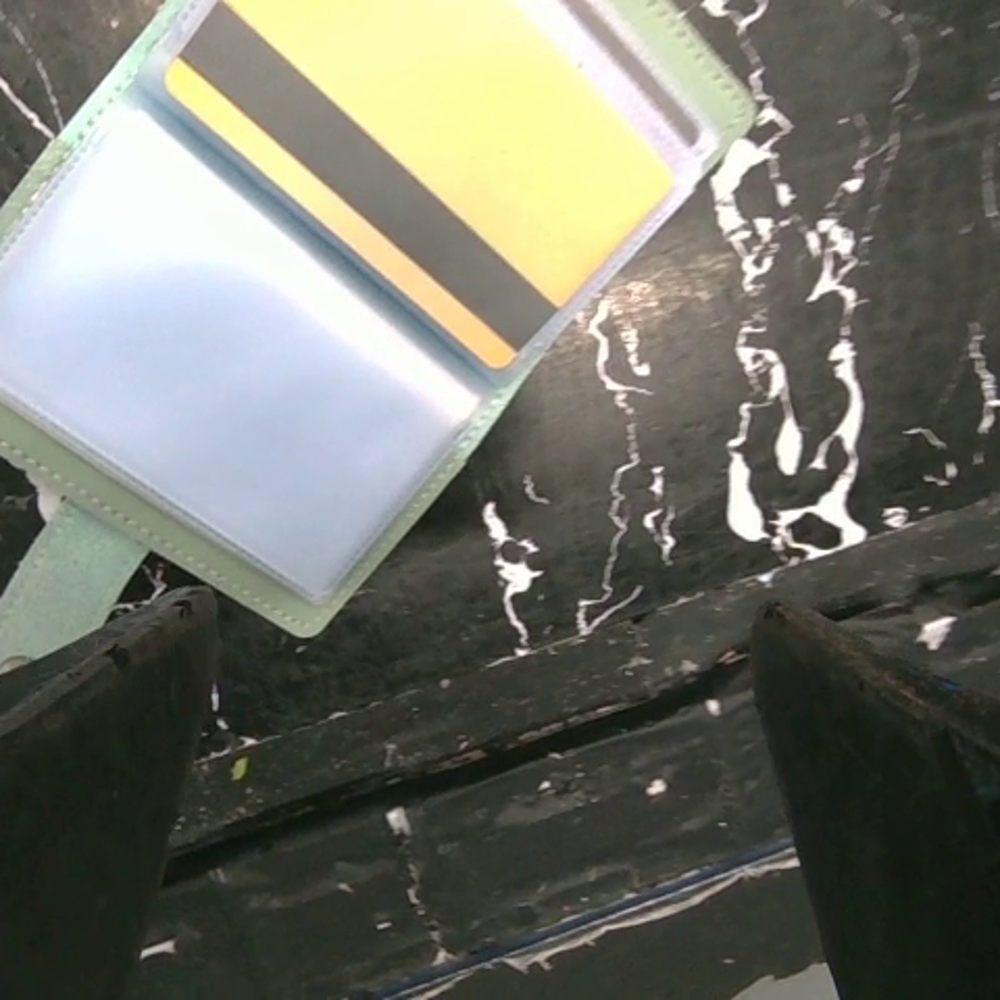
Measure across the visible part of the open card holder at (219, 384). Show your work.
Actual size ≈ 10.3 cm
Edge pixels: (63, 132), (460, 466)
Size in the image = sqrt((460 - 63)^2 + (466 - 132)^2) = 519 px
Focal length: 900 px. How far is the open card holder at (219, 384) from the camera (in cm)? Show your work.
Distance from the camera = focal length * actual size / size in the image = 900 * 10.3 / 519 = 17.9 cm
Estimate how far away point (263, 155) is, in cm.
17.0
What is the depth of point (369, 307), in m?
0.19
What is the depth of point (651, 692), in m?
0.26
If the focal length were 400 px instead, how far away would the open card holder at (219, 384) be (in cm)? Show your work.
Distance from the camera = focal length * actual size / size in the image = 400 * 10.3 / 519 = 7.9 cm
